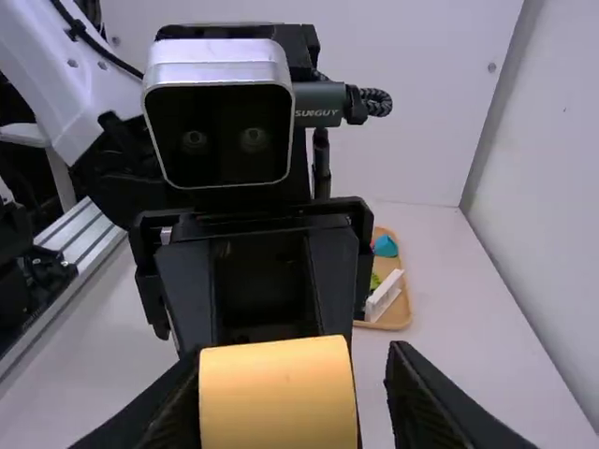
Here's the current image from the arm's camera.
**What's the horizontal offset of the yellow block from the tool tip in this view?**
left by 0.6 cm

